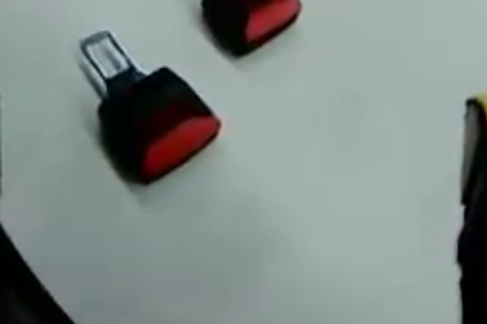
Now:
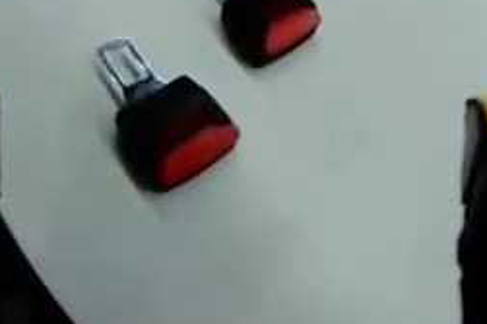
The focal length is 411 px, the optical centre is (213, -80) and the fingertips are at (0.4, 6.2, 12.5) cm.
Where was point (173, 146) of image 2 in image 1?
[155, 137]
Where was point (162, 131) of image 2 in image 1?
[144, 123]
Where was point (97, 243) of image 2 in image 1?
[86, 235]
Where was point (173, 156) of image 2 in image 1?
[155, 147]
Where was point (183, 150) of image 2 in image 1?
[165, 141]
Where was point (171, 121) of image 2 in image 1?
[152, 112]
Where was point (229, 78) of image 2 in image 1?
[210, 68]
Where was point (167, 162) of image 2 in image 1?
[150, 153]
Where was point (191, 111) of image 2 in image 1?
[171, 102]
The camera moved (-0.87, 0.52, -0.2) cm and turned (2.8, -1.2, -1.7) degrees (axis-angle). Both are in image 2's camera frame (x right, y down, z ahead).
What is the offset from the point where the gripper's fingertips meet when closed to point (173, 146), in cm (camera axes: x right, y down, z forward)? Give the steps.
In image 1: (155, 137)
Lens distortion: too large to triangulate
Depth ≈ 16.9 cm
Right of the camera ≈ -1.9 cm
Down from the camera ≈ 10.5 cm
From the fingertips = (right, down, depth) - fingertips = (-1.9, 10.5, 16.9) - (0.4, 6.2, 12.5) = (-2.3, 4.3, 4.4) cm
Between the fingers? no
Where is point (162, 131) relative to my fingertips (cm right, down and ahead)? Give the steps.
In image 1: (144, 123)
Lens distortion: too large to triangulate
Depth ≈ 17.3 cm
Right of the camera ≈ -2.4 cm
Down from the camera ≈ 9.9 cm
From the fingertips = (right, down, depth) - fingertips = (-2.4, 9.9, 17.3) - (0.4, 6.2, 12.5) = (-2.8, 3.7, 4.8) cm
Between the fingers? no
